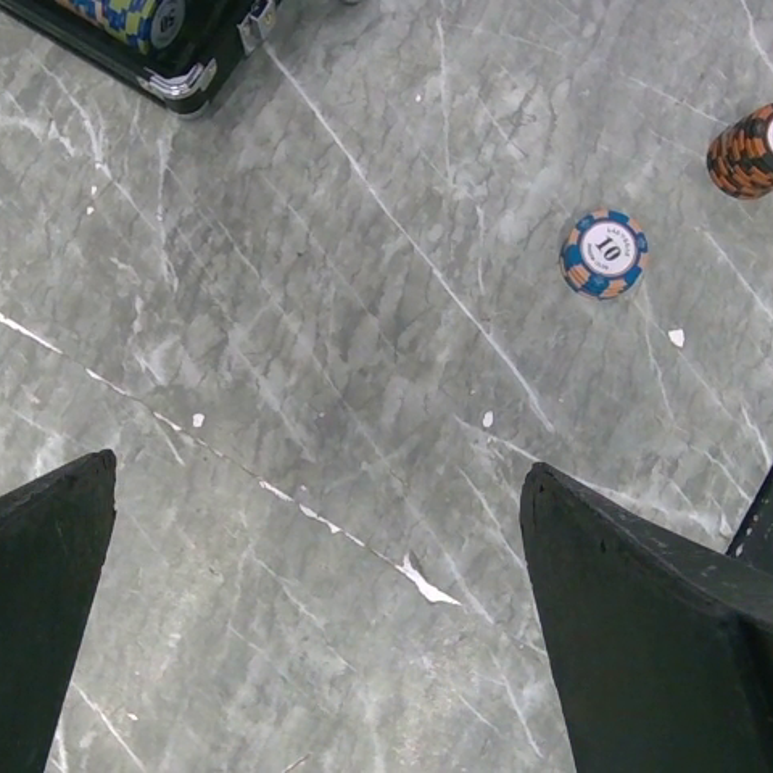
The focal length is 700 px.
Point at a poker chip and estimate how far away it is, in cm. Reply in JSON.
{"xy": [604, 253], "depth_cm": 34.3}
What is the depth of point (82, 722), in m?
0.324
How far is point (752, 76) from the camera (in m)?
0.370
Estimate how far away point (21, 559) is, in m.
0.106
